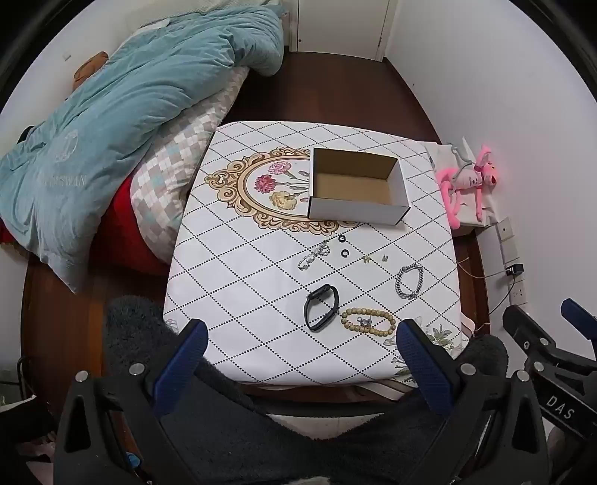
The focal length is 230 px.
From the camera's viewpoint, is the spot at (x=403, y=383) closer in than the spot at (x=418, y=96)? yes
how much further is the empty white cardboard box @ (x=356, y=185) than the spot at (x=263, y=309) from the cam Depth difference is 9.1 cm.
